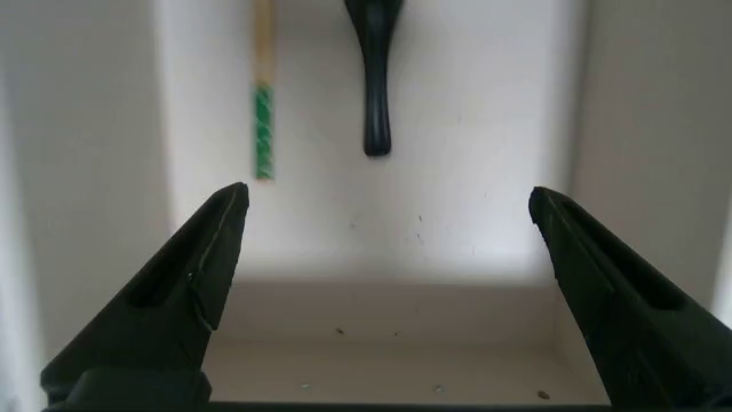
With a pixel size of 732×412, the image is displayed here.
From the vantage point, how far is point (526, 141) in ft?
1.017

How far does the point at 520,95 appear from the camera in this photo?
29.8 cm

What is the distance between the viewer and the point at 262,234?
1.104 ft

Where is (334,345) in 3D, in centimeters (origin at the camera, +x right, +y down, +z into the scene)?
(-2.6, 13.1, 35.1)

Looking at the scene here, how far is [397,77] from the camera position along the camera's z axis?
0.982 ft

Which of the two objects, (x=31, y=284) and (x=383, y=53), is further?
(x=383, y=53)

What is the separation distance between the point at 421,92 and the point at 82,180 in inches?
9.48

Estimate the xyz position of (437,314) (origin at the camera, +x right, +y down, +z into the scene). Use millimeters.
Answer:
(71, 103, 352)

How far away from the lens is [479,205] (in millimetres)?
329

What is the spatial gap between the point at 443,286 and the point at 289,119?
20.2cm

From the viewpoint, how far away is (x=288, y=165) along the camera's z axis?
0.322m

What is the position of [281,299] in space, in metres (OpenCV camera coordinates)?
(-0.075, 0.088, 0.351)

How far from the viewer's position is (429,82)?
298 mm

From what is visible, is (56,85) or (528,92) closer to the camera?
(56,85)

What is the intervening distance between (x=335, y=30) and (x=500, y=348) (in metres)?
0.306

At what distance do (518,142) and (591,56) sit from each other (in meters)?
0.081

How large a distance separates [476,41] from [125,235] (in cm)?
29.4

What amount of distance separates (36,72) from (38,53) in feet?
0.034

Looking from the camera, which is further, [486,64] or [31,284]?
[486,64]

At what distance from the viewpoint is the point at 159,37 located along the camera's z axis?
28.9 centimetres

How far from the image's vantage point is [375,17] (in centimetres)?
27.9
